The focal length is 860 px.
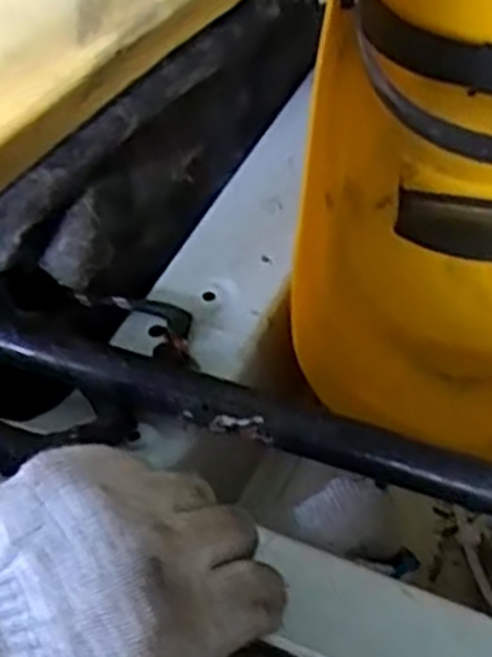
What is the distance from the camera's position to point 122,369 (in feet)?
1.382

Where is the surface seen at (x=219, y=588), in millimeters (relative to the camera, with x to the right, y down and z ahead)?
(-9, 85, 275)

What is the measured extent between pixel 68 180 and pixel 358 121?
0.582 ft

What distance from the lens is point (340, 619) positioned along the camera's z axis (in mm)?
336

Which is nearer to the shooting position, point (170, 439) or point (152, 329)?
point (170, 439)

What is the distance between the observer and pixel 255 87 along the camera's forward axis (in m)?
0.595

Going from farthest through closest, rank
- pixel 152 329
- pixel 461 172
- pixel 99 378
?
pixel 461 172, pixel 152 329, pixel 99 378

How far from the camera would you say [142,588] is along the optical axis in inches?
10.27

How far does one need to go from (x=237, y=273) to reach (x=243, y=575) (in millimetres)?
248

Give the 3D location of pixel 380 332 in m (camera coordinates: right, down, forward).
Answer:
(0.083, 0.005, 0.537)

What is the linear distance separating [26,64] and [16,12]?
2.5 centimetres

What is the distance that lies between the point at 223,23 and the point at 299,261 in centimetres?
14.1

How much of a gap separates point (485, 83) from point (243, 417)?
0.991ft

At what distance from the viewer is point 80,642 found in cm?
26.1

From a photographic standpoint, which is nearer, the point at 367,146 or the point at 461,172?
the point at 367,146

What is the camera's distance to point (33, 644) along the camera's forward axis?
0.266 m

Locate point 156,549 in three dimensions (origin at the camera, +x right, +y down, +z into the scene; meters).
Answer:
(-0.029, 0.071, 0.271)

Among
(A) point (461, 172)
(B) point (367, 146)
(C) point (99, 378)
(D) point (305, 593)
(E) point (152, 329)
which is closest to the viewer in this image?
(D) point (305, 593)

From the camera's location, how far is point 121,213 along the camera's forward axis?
534mm

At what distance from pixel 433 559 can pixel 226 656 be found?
0.229m

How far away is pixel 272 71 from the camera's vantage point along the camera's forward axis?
60.0cm

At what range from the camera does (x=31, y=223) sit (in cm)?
48.0

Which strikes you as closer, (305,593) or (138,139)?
(305,593)
